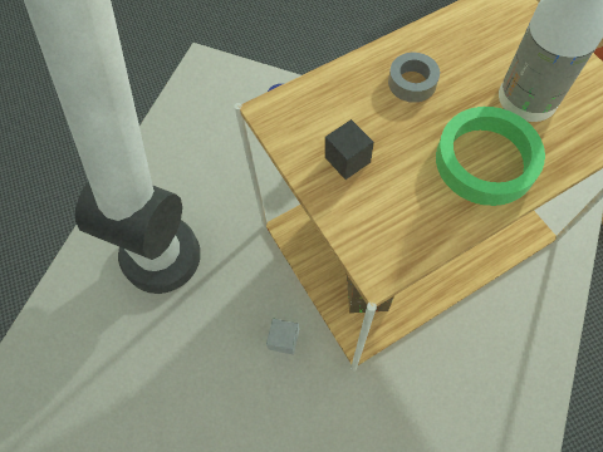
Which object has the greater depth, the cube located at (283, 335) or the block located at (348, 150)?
Of the cube located at (283, 335) and the block located at (348, 150), the one sitting further away is the cube.
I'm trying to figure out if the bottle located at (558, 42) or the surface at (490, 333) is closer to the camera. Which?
Out of the bottle located at (558, 42) and the surface at (490, 333), closest to the camera is the bottle located at (558, 42).
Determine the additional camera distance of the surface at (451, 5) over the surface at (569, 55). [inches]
Taking the surface at (569, 55) as the reference, the surface at (451, 5) is farther away by 6.4 inches.
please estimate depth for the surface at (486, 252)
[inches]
The distance from the camera to the surface at (486, 252) is 32.2 inches.
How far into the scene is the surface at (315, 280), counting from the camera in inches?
The camera depth at the surface at (315, 280) is 31.9 inches.
